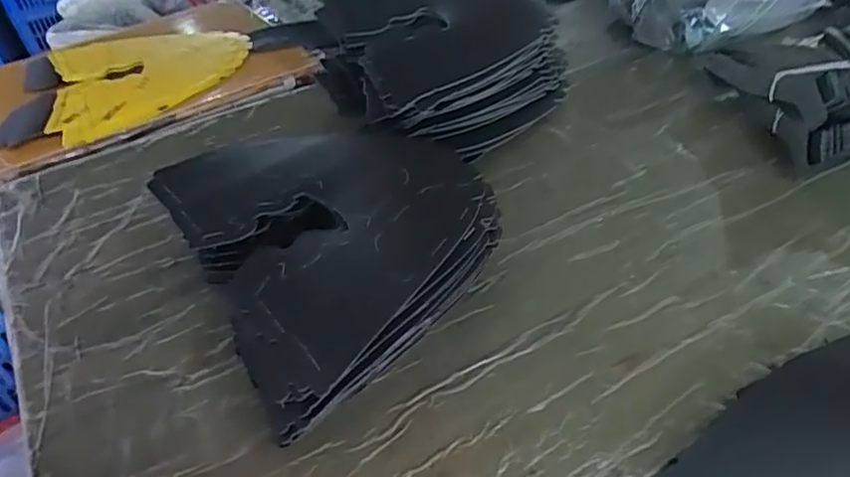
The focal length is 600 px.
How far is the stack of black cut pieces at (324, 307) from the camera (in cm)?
46.8
